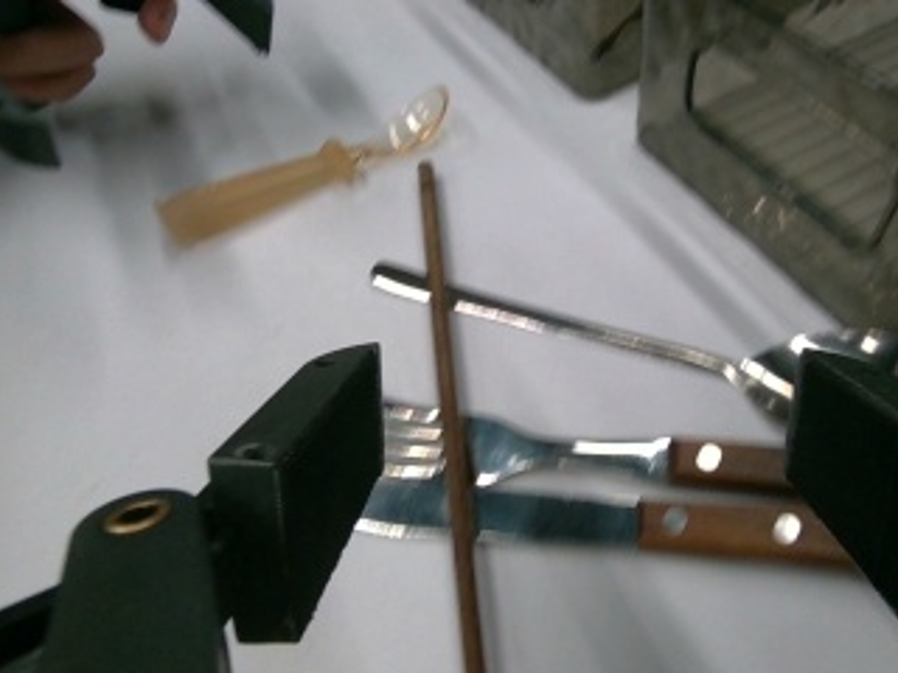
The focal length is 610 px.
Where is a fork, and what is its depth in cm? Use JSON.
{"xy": [708, 464], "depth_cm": 16.3}
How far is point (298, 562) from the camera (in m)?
0.069
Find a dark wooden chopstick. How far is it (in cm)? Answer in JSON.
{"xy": [461, 497], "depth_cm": 17.0}
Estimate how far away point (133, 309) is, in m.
0.232
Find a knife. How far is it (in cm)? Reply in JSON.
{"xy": [778, 531], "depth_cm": 15.0}
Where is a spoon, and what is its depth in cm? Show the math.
Location: (203, 211)
Endpoints: (167, 228), (444, 113)
Span in the image = √((444 - 167)² + (228 - 113)²) = 300 px
Physical span ≈ 12.5 cm
Depth = focal length · physical span / span in the image = 610 · 12.5 / 300 = 25.4 cm
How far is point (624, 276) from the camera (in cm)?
21.5
